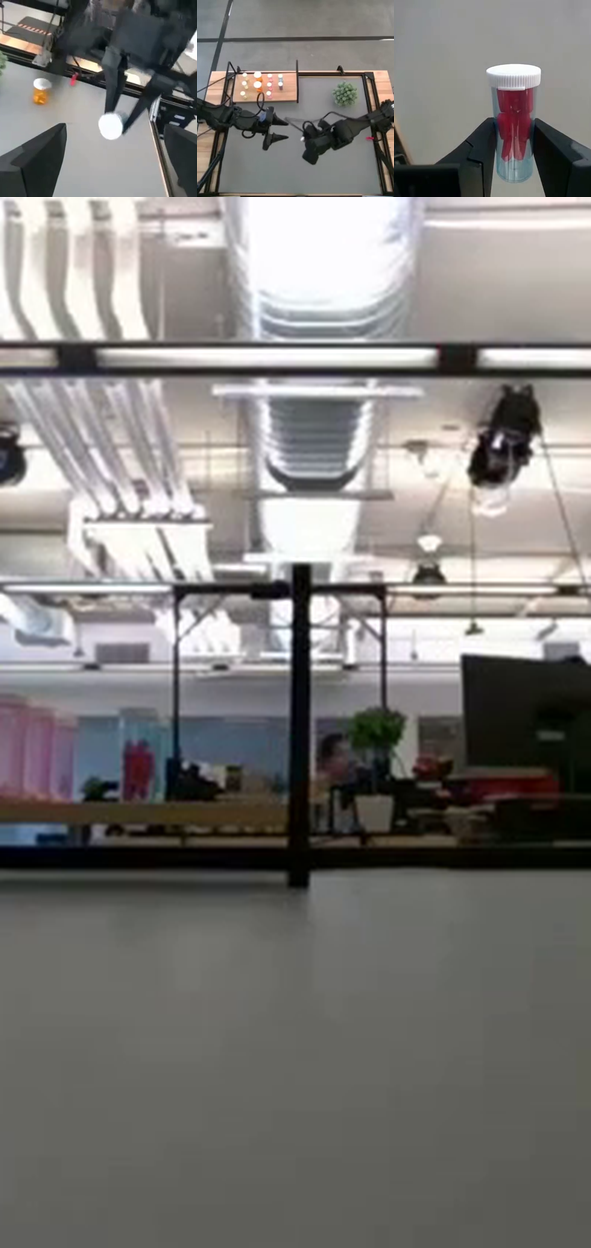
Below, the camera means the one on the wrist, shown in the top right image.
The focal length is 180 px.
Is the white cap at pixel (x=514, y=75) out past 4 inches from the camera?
no
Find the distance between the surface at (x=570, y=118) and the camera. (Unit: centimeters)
30 centimeters
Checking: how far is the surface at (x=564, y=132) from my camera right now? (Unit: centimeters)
30 centimeters
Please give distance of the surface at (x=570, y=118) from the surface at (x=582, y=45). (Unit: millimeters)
133 millimeters
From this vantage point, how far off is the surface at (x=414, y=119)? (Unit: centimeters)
35 centimeters
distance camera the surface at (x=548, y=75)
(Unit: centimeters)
32 centimeters
